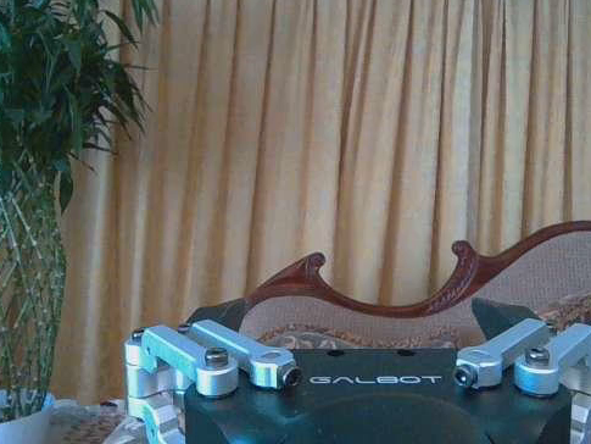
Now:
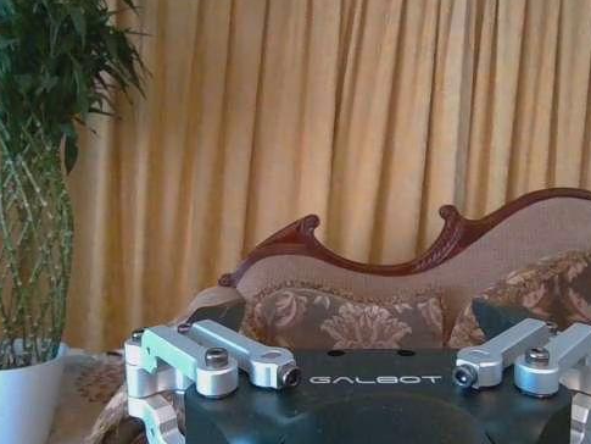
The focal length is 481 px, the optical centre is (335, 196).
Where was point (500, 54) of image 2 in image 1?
[509, 85]
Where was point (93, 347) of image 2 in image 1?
[85, 397]
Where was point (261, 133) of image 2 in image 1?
[264, 169]
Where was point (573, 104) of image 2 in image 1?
[587, 135]
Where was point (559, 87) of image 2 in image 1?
[572, 118]
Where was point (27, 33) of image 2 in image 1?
[21, 65]
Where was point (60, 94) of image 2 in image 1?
[55, 129]
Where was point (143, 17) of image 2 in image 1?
[145, 53]
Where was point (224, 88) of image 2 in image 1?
[227, 124]
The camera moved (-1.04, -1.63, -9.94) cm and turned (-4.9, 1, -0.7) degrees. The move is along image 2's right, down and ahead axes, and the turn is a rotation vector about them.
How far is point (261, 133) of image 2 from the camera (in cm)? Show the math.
In image 1: (264, 169)
Lens distortion: small
Corrected for the turn = (264, 169) rotated by (4.9, -1, 0.7) degrees = (255, 126)
Shift in y = 126 - 133 = -7 px, too small to triangulate
Estimated depth ≈ 242.6 cm
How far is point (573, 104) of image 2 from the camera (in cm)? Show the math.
In image 1: (587, 135)
Lens distortion: small
Corrected for the turn = (587, 135) rotated by (4.9, -1, 0.7) degrees = (581, 96)
Shift in x = 581 - 573 = 8 px, too small to triangulate
Estimated depth ≈ 254.3 cm
